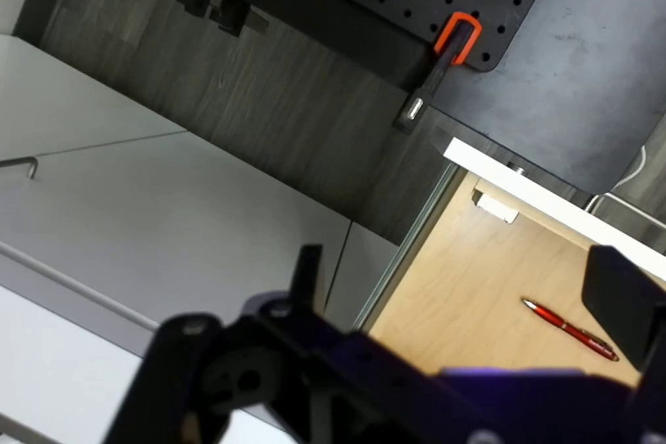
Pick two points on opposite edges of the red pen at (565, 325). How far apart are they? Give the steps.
True size: about 13.5 cm
Edges: (522, 298), (619, 358)
Size in pixels = sqrt((619 - 522)^2 + (358 - 298)^2) = 114 px
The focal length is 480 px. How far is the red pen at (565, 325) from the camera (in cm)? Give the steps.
Depth = focal length * true size / size in pixels = 480 * 13.5 / 114 = 56.8 cm
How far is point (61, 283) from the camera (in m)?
0.464
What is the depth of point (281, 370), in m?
0.112
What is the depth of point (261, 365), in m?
0.114
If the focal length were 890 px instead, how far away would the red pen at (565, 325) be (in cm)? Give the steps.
Depth = focal length * true size / size in pixels = 890 * 13.5 / 114 = 105.4 cm
